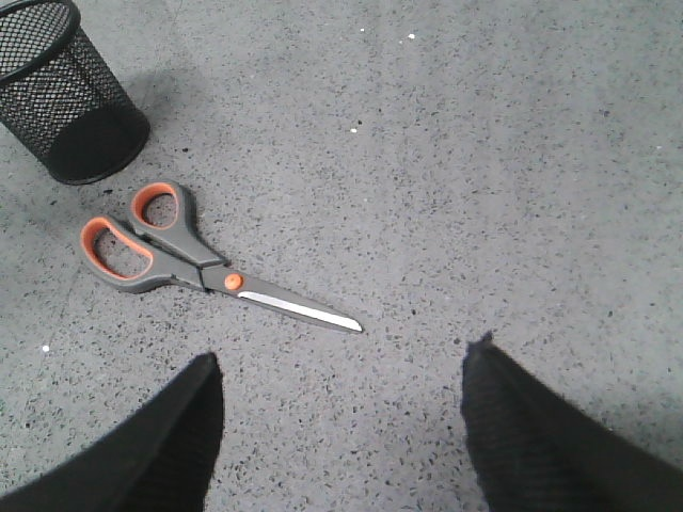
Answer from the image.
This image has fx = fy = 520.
How far is the scissors seen at 181,260 from the end effector fingertips? Answer: I estimate 221 millimeters.
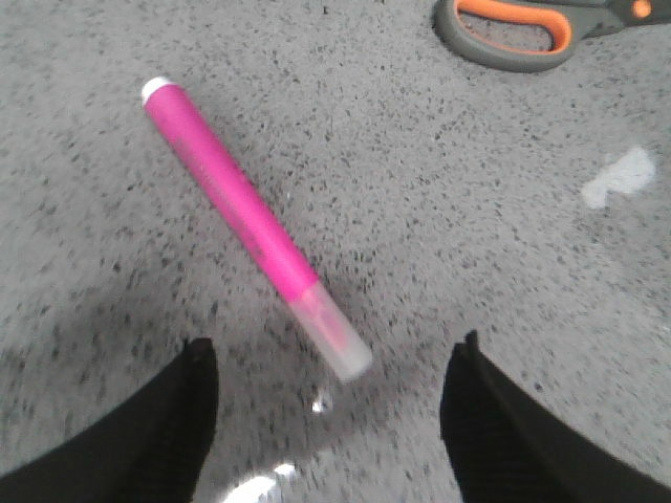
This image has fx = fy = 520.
How far is the scissors seen at 569,21 from the end effector fingertips? Answer: I estimate 213 millimeters.
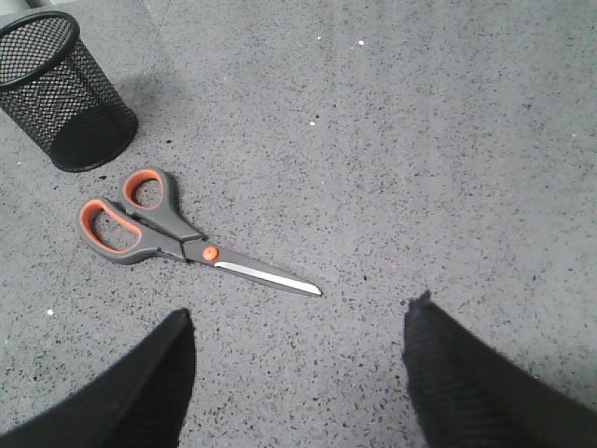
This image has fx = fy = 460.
How far is the scissors seen at 164,235 from the end effector fingertips? Answer: I estimate 225 millimeters.
